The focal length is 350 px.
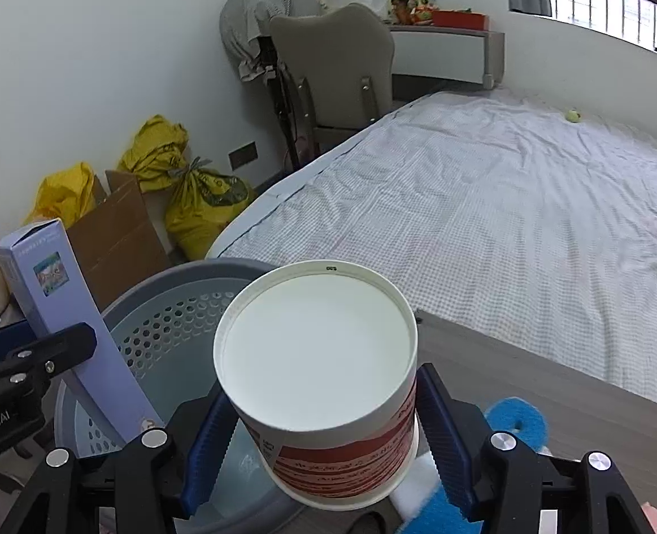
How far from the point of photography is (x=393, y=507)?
17.6cm

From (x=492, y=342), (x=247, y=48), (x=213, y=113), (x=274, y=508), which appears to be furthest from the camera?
(x=213, y=113)

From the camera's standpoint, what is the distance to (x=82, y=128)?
91.2 centimetres

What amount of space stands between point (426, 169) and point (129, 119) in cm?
105.7

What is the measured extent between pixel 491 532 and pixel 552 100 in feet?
5.407

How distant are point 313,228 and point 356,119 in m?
0.801

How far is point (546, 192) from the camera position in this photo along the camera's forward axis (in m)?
0.592

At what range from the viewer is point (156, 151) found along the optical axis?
108.5cm

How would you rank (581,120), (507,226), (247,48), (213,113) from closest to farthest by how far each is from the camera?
1. (507,226)
2. (581,120)
3. (247,48)
4. (213,113)

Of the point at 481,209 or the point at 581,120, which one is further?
the point at 581,120

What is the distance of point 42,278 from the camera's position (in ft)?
0.396

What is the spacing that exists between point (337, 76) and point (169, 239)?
911 mm

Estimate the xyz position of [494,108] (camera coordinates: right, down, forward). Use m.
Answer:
(0.560, -0.550, 1.005)

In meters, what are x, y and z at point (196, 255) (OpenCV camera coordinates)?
(-0.511, -0.049, 1.282)

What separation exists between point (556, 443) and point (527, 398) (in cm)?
4.3

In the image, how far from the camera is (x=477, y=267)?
0.458 meters

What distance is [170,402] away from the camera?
1.201 feet

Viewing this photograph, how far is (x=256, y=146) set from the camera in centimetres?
162.4

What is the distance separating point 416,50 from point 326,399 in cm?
136.6

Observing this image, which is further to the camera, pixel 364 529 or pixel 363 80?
pixel 363 80

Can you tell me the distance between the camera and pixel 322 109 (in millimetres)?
1237

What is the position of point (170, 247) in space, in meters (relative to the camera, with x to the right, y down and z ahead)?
(-0.652, -0.090, 1.338)

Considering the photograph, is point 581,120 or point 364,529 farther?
point 581,120
